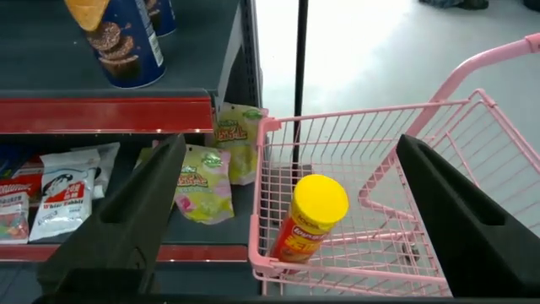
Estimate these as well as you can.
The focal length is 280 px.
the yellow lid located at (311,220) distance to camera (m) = 0.33
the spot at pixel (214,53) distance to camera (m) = 0.36
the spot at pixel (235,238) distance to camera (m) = 0.64
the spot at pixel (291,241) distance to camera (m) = 0.39
